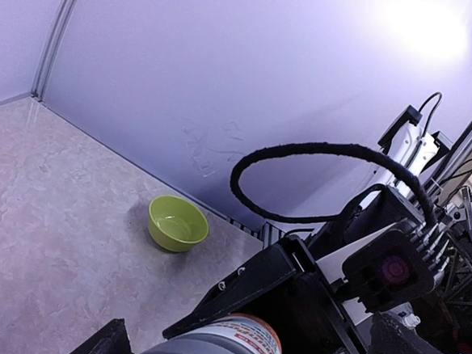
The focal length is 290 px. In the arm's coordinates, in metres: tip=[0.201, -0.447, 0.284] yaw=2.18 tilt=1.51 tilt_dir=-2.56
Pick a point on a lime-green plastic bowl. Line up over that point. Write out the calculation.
Lime-green plastic bowl: at (178, 225)
Where the gripper would land: (248, 337)
Gap right in the image ≈ 0.001 m
Gap up in the image ≈ 0.366 m
Image right, in the arm's axes = (cos(yaw), sin(yaw)) = (cos(2.18), sin(2.18)) = (-0.572, 0.820)
Image up, in the arm's axes = (-sin(yaw), cos(yaw)) = (-0.820, -0.572)
Move = gap right × image right + gap up × image up = 0.001 × (-0.572, 0.820) + 0.366 × (-0.820, -0.572) = (-0.301, -0.209) m
New position = tip + move = (0.201, -0.447) + (-0.301, -0.209) = (-0.100, -0.656) m
Distance to move = √((-0.301)² + (-0.209)²) = 0.366 m
Lined up before the move (within 0.02 m)? 0.366 ≥ 0.02, so no
